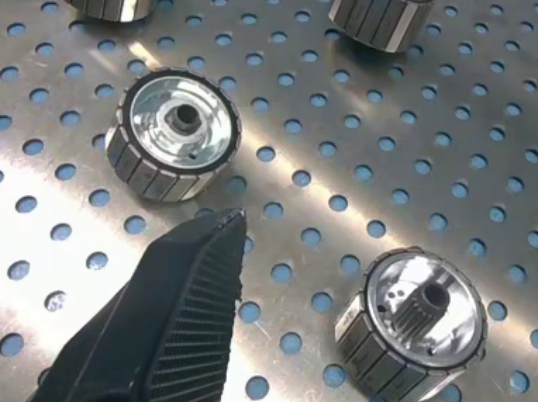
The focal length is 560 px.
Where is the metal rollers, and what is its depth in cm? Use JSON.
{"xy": [411, 329], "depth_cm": 14.5}
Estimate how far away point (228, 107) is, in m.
0.180
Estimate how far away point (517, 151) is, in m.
0.220
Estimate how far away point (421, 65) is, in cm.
23.5
